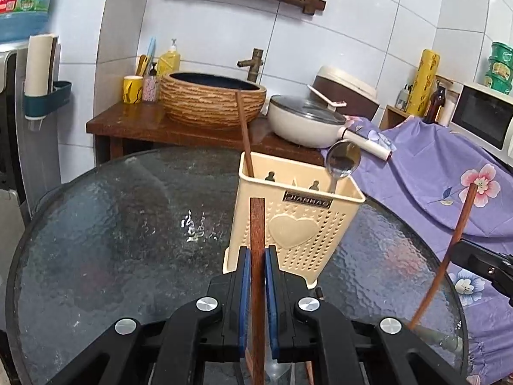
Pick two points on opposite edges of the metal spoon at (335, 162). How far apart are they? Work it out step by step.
Real size ≈ 3.9 cm
Edge pixels: (326, 154), (349, 175)
Size in the image = √((349 - 326)² + (175 - 154)²) = 31 px
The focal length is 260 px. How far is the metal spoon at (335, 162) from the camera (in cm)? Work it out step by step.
Distance = focal length × real size / size in the image = 260 × 3.9 / 31 = 32.7 cm
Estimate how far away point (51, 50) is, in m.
0.462
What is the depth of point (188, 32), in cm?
100.3
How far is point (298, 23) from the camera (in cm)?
103.4
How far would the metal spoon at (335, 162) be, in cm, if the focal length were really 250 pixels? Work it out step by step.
Distance = focal length × real size / size in the image = 250 × 3.9 / 31 = 31.5 cm
